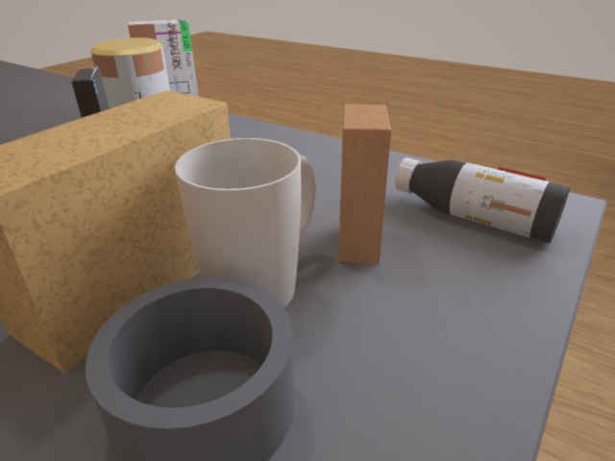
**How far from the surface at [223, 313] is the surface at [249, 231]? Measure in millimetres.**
49

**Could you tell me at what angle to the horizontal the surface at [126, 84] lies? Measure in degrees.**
90

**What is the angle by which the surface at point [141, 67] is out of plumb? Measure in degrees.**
0

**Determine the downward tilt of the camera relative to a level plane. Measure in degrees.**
33

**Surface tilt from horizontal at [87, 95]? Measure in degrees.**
90

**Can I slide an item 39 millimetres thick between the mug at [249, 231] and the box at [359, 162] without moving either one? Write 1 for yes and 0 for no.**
0

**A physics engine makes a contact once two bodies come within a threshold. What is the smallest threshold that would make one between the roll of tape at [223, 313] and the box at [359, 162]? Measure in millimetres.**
99

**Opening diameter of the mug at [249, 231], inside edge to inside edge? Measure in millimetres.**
70

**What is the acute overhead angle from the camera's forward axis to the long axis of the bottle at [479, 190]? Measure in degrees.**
55

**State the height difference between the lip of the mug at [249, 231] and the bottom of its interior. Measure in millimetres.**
94

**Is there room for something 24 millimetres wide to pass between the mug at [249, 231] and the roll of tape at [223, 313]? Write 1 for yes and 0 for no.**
0

